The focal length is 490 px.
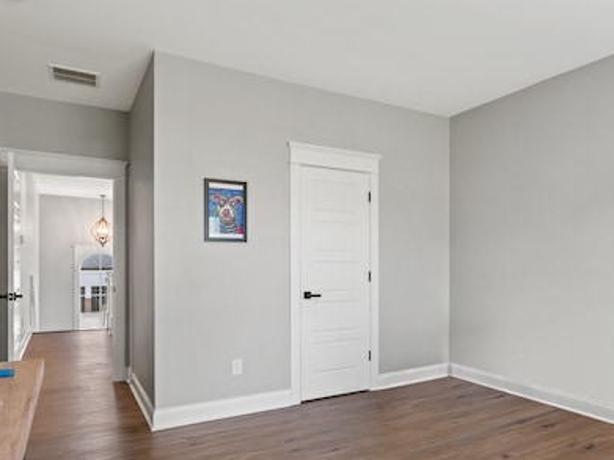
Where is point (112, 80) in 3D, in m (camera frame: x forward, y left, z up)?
(4.35, 1.58, 1.21)

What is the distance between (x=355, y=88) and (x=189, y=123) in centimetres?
147

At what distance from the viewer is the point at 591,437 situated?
9.93 ft

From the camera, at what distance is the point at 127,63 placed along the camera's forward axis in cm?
399

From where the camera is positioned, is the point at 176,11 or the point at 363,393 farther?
the point at 363,393

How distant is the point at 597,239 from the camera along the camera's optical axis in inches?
137

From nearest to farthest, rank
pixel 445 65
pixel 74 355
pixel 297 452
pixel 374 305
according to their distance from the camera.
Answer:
pixel 297 452
pixel 445 65
pixel 374 305
pixel 74 355

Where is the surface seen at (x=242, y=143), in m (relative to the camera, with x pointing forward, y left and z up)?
(3.99, 0.49, 0.67)

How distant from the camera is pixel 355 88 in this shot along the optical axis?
4342 mm

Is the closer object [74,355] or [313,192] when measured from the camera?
[313,192]

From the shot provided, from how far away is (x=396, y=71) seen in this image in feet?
13.0

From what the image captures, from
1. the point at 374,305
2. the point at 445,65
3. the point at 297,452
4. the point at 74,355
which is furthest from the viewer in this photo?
the point at 74,355

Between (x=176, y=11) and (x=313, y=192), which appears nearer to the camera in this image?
(x=176, y=11)

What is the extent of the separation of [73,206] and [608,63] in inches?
383

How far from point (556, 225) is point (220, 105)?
2838 mm

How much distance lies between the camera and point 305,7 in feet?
10.0

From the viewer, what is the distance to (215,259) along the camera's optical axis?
3.81 m

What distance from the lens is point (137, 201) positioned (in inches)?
178

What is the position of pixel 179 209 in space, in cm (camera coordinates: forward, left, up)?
(372, 91, 14)

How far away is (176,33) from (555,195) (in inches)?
121

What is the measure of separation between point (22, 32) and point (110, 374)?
3.43 m

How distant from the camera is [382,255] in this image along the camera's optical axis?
4576mm

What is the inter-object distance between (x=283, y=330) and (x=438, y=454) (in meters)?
1.63
